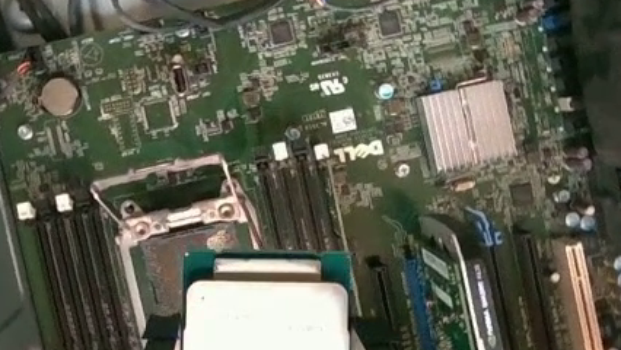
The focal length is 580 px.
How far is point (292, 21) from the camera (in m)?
0.313
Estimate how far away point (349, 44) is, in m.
0.305
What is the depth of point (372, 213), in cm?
31.5
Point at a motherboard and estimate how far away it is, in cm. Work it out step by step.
Pixel: (403, 134)
Opposite edges: (32, 295), (598, 174)
Span in pixels = √((598 − 32)² + (295 − 174)²) = 579 px
Physical span ≈ 31.5 cm
Depth = focal length × physical span ÷ span in pixels = 580 × 31.5 ÷ 579 = 31.6 cm
